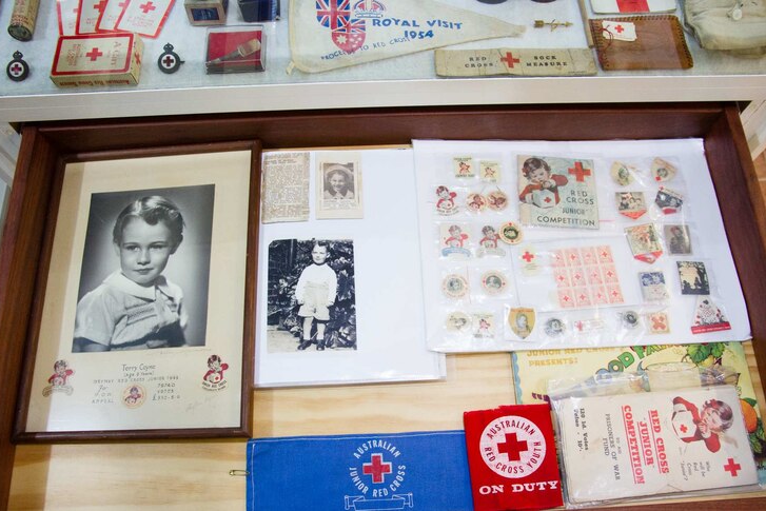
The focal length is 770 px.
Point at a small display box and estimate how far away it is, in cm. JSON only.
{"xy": [97, 60], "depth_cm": 69.7}
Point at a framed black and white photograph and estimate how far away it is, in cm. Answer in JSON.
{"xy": [148, 298], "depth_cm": 71.6}
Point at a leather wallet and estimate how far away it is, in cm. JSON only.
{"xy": [645, 44], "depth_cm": 72.4}
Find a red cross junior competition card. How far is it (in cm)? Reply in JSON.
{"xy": [654, 443], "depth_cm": 67.8}
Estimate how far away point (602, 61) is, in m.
0.716
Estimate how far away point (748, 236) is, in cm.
72.6
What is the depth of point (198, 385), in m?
0.684
